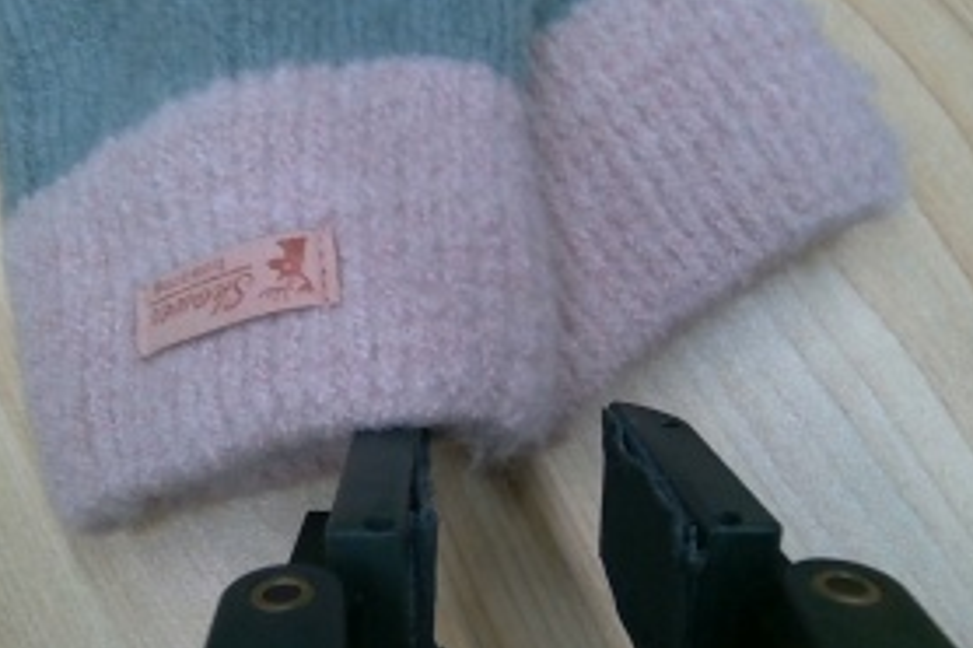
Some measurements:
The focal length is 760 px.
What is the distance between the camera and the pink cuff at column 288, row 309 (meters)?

Approx. 0.110 meters.

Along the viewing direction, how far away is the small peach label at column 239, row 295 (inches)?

Approx. 4.4 inches.

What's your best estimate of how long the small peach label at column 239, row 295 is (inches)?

Approx. 1.2 inches.

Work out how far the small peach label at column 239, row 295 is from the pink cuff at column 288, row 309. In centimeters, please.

Approx. 0.8 centimeters.

